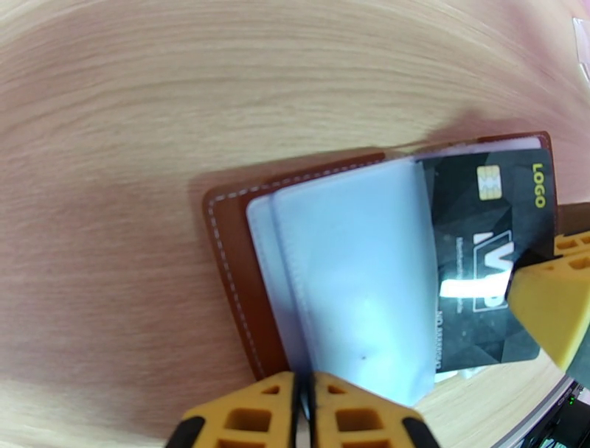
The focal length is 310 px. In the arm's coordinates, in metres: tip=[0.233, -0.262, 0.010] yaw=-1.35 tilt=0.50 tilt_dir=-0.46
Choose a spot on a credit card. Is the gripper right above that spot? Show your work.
Credit card: at (486, 243)
Spot straight below the gripper: (298, 373)
Offset right in the image ≈ 0.062 m
Offset up in the image ≈ 0.043 m
Image right, in the arm's axes = (cos(yaw), sin(yaw)) = (cos(-1.35), sin(-1.35)) = (0.219, -0.976)
Image up, in the arm's axes = (-sin(yaw), cos(yaw)) = (0.976, 0.219)
Move = offset right · image right + offset up · image up = 0.062 · (0.219, -0.976) + 0.043 · (0.976, 0.219) = (0.056, -0.051) m
Target = tip + move = (0.233, -0.262) + (0.056, -0.051) = (0.289, -0.313) m
Length of the move = √(0.056² + (-0.051)²) = 0.076 m
Lined up (within 0.02 m)? 0.076 ≥ 0.02, so no
